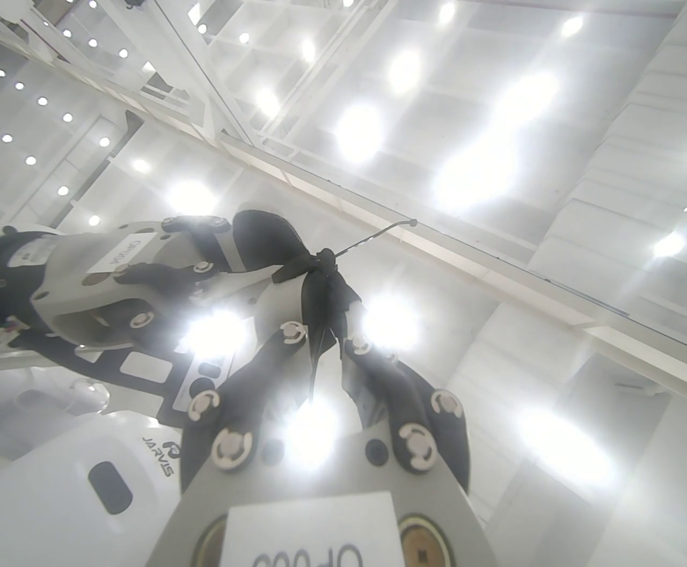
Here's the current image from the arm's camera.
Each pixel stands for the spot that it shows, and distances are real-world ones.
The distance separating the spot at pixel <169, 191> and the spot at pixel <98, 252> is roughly 564cm.
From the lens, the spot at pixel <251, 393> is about 8cm away.
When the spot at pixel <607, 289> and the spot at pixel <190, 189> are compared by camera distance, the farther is the spot at pixel <190, 189>.
